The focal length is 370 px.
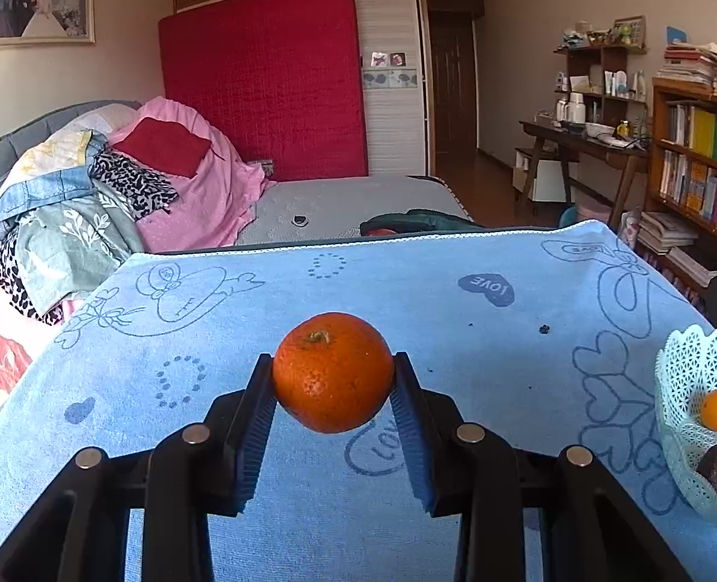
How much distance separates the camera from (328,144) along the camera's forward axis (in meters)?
2.874

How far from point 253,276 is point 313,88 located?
2732 mm

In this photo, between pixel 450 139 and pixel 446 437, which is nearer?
pixel 446 437

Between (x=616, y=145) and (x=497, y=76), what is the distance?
318.5 centimetres

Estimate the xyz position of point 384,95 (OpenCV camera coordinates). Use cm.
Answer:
(25.1, -173.5, 298.5)

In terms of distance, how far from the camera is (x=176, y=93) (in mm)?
2699

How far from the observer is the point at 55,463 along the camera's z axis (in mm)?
202

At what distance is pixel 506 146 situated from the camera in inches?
154.41

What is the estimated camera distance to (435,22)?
4245 millimetres

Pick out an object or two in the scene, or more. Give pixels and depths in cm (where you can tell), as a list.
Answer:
- white lattice basket (698, 359)
- orange mandarin (333, 371): 10.2 cm
- blue towel (228, 305): 40.5 cm

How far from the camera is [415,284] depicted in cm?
44.2

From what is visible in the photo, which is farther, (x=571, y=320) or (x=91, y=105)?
(x=91, y=105)

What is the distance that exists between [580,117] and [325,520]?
7.924ft

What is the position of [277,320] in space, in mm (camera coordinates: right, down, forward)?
(-85, 31, 384)

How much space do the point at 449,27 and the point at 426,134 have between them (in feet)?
8.852

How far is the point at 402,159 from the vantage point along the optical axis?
325.3 centimetres

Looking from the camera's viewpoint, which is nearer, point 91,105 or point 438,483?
point 438,483

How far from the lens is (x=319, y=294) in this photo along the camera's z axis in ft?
1.400
